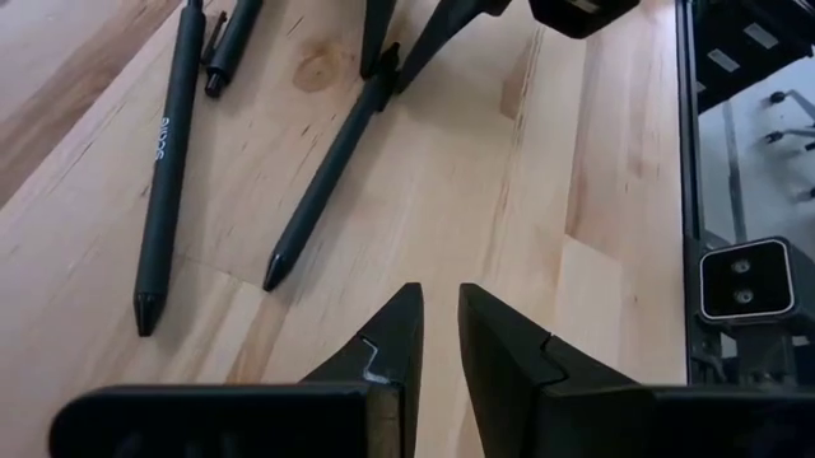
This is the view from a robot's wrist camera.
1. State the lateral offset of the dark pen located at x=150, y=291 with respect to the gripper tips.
Left by 3.9 inches
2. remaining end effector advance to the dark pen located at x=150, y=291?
1.0 inches
